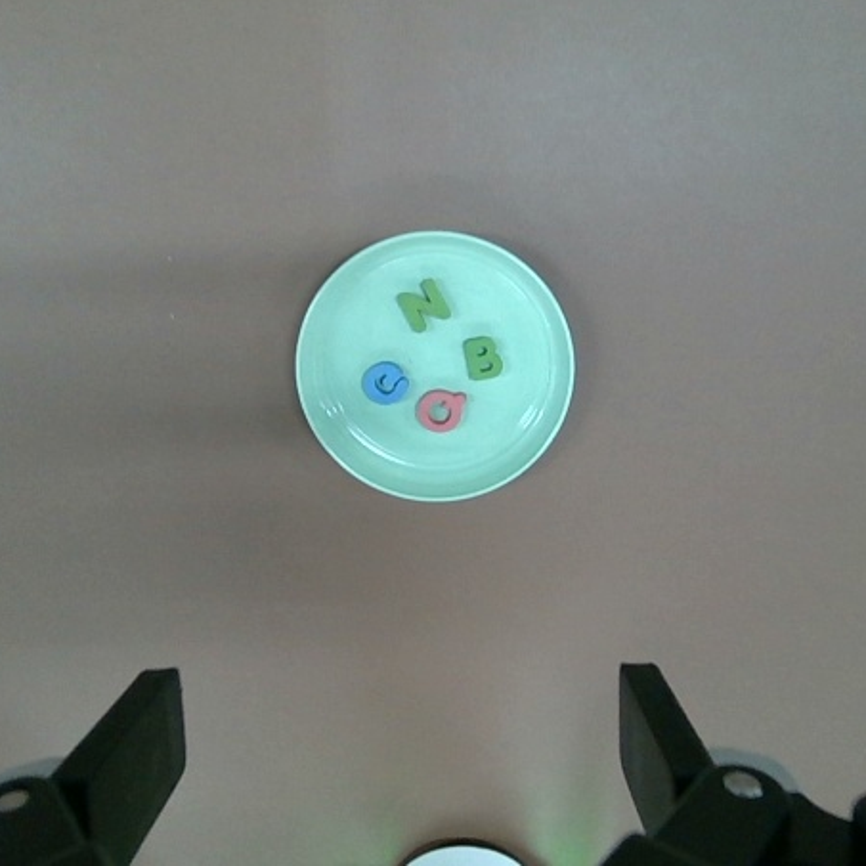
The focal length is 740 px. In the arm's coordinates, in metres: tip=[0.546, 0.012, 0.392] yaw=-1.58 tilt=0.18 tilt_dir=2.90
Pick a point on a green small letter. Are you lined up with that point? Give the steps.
Green small letter: pixel (431, 303)
Going straight down, the gripper lands at: (451, 336)
Offset right in the image: about -0.014 m
Offset up in the image: about 0.025 m
Image right, in the arm's axes = (cos(yaw), sin(yaw)) = (cos(-1.58), sin(-1.58)) = (-0.009, -1.000)
Image up, in the arm's axes = (-sin(yaw), cos(yaw)) = (1.000, -0.009)
Move = offset right * image right + offset up * image up = -0.014 * (-0.009, -1.000) + 0.025 * (1.000, -0.009) = (0.025, 0.014) m
Target = tip + move = (0.546, 0.012) + (0.025, 0.014) = (0.571, 0.026) m
Length of the move = sqrt(0.025^2 + 0.014^2) = 0.029 m
Lined up (within 0.02 m)? 0.029 >= 0.02, so no
